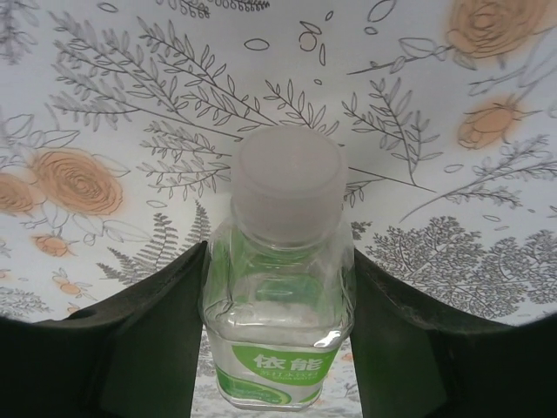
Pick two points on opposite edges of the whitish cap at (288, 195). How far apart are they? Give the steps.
Real size ≈ 4.5 cm
Edges: (287, 246), (290, 126)
Apparent size = √((290 − 287)² + (246 − 126)²) = 120 px
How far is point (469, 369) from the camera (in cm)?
5.3
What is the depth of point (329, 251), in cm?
12.2
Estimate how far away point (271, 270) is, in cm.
11.8
